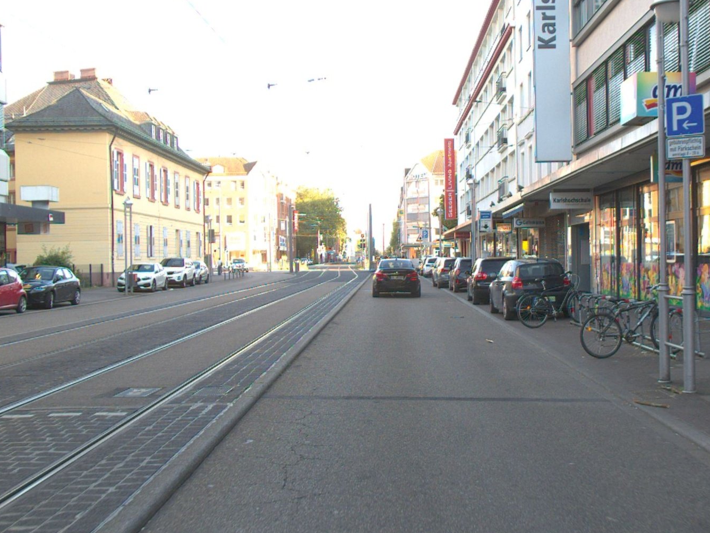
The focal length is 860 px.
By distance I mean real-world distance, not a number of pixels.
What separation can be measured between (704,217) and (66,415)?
55.6 feet

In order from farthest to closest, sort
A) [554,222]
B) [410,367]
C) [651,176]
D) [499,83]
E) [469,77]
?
[469,77]
[499,83]
[554,222]
[651,176]
[410,367]

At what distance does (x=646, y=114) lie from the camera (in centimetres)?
1683

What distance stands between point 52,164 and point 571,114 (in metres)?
32.5

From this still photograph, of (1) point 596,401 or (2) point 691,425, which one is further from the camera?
(1) point 596,401

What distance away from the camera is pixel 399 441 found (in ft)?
24.1

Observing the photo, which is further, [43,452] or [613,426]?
[613,426]

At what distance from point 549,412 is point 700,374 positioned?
10.3ft

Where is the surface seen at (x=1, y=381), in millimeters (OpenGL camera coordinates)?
(-4485, -1385, -11237)

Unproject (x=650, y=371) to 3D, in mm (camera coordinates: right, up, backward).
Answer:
(3949, -1339, -11245)

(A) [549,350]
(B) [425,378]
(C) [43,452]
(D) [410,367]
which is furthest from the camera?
(A) [549,350]

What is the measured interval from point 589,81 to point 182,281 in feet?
98.2

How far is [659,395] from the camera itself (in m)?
9.48

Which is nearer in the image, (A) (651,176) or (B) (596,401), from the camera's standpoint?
(B) (596,401)

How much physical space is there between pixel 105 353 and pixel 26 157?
4055 centimetres

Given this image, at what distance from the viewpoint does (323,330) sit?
18.0 meters

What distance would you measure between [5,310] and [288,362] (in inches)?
727

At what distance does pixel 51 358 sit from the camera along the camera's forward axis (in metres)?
13.8

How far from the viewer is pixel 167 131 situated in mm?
67908

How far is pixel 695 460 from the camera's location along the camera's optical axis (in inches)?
259

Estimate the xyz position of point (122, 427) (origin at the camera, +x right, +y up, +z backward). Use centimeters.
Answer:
(-206, -136, -781)

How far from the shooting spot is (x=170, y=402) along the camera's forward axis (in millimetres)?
8771

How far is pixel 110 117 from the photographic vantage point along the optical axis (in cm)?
5573
